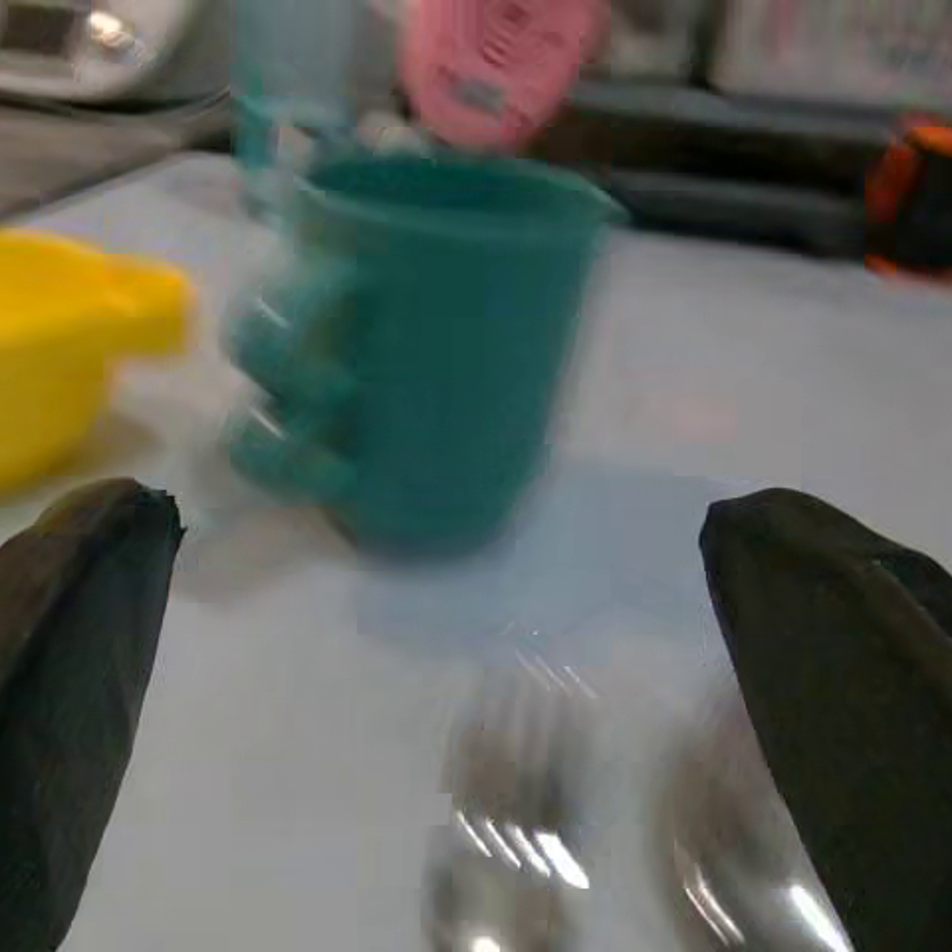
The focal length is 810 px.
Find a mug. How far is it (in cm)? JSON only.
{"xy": [445, 346], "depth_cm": 17.4}
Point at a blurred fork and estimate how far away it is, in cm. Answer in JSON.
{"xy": [506, 804], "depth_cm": 15.2}
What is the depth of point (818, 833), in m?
0.078
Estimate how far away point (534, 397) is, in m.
0.186
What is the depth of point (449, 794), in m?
0.154
